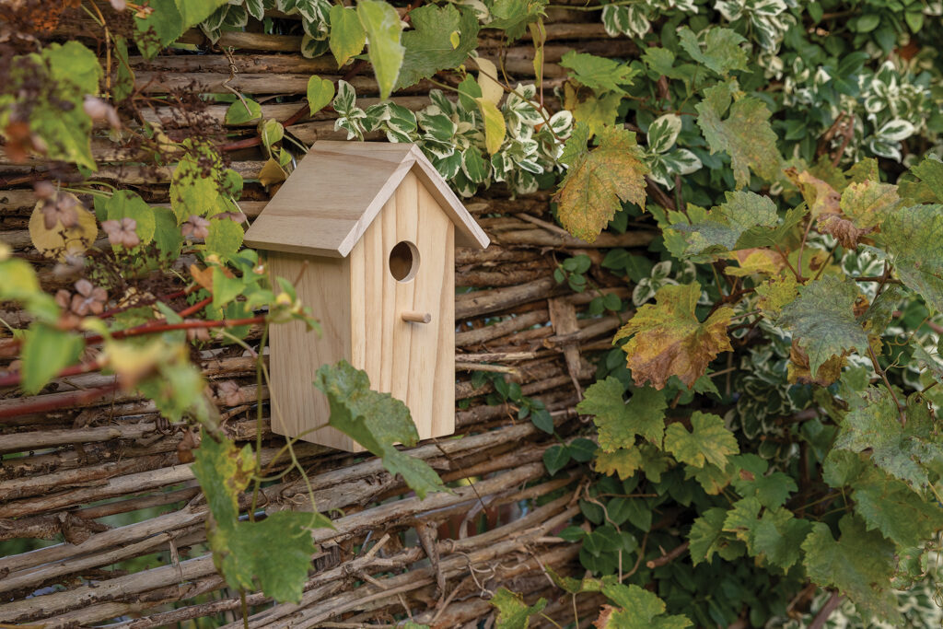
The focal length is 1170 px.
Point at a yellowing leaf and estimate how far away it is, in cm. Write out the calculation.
Pixel: (673, 338)
Edge pixels: (627, 364), (729, 308)
Size in pixels = sqrt((729 - 627)^2 + (364 - 308)^2) = 116 px
Actual size: about 10.0 cm
Distance from the camera = focal length * actual size / size in pixels = 1170 * 10.0 / 116 = 100.9 cm
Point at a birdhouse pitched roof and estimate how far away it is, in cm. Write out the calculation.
Pixel: (349, 199)
Edge pixels: (247, 231), (445, 182)
Size in pixels = sqrt((445 - 247)^2 + (231 - 182)^2) = 204 px
Actual size: about 14.9 cm
Distance from the camera = focal length * actual size / size in pixels = 1170 * 14.9 / 204 = 85.5 cm
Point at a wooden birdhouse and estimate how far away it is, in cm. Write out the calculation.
Pixel: (364, 280)
Edge pixels: (358, 449), (366, 145)
Size in pixels = sqrt((366 - 358)^2 + (449 - 145)^2) = 304 px
Actual size: about 22.7 cm
Distance from the camera = focal length * actual size / size in pixels = 1170 * 22.7 / 304 = 87.4 cm
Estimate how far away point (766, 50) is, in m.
1.184
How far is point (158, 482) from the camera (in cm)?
89.9
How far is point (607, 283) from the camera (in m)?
1.160
